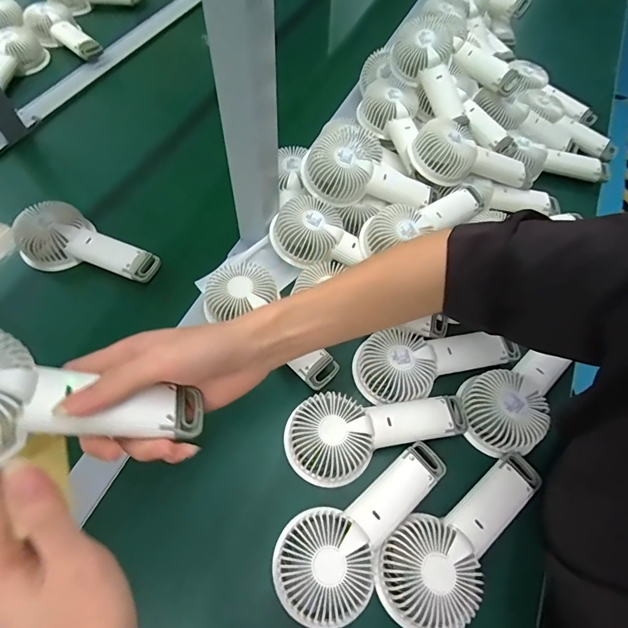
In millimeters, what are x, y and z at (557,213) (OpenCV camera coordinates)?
(335, -138, 545)

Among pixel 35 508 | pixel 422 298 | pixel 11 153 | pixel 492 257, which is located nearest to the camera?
pixel 35 508

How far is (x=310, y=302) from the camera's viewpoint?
0.33 metres

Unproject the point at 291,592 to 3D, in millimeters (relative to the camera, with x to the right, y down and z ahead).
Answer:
(-19, 228, 325)

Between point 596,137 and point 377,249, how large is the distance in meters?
0.45

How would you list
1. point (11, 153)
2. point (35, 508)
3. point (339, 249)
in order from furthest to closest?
1. point (11, 153)
2. point (339, 249)
3. point (35, 508)

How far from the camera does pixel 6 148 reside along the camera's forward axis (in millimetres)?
600

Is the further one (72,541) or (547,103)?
(547,103)

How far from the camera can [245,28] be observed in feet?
0.99

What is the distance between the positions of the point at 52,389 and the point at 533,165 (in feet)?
2.16

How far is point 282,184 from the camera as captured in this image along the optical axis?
0.54 metres

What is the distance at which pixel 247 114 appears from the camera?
0.37m

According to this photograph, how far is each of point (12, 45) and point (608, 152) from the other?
971mm

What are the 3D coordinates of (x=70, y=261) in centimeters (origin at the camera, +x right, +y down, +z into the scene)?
(-30.5, -6.5, 49.7)

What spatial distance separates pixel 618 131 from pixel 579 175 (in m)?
1.49

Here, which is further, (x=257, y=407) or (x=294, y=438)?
(x=257, y=407)

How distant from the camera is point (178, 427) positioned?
270mm

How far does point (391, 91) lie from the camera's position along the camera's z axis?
0.56 meters

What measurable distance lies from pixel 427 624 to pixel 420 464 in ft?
0.40

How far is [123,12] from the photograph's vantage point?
79.1 centimetres

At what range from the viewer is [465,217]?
50.9 cm

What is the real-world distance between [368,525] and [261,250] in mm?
328
